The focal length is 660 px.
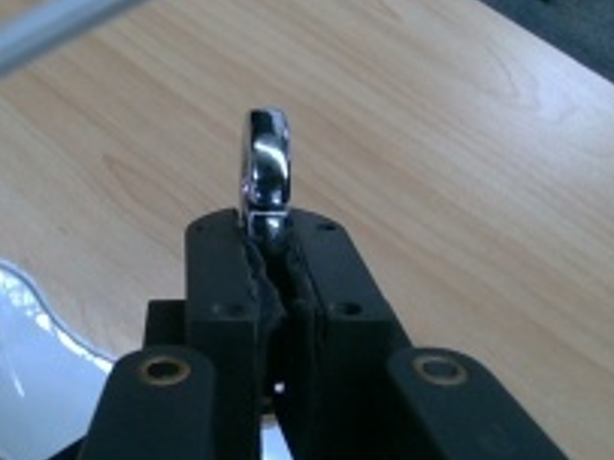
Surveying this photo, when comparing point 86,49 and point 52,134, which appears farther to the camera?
point 86,49

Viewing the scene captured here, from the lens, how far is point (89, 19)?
0.323 feet

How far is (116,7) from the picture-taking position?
98 mm

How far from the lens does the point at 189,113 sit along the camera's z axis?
285 millimetres

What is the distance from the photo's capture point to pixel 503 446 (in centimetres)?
6.3

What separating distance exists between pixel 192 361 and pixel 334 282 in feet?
0.076

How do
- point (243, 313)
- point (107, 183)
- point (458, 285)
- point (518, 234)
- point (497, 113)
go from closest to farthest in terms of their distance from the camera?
point (243, 313)
point (107, 183)
point (458, 285)
point (518, 234)
point (497, 113)

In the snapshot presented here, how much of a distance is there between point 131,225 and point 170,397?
0.645ft

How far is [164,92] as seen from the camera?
287 millimetres

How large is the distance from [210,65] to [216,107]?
0.079 feet

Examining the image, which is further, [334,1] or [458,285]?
[334,1]

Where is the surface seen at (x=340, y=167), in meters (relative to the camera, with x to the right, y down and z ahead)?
(0.013, -0.027, 0.295)

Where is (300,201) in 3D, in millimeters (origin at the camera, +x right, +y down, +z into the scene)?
(-4, -12, 281)

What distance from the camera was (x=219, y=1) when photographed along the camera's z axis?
1.051ft

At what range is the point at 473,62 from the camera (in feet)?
1.143

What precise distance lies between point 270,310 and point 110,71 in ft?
0.739

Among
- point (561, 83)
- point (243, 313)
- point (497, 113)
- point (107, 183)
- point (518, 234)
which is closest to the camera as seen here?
point (243, 313)

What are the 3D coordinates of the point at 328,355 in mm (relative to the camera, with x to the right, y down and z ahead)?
(2, 15, 79)

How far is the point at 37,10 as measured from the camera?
99 millimetres

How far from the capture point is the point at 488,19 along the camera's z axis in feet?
1.203

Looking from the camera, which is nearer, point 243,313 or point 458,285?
point 243,313

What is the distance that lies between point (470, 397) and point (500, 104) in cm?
29.1

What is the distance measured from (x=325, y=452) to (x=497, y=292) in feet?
0.724
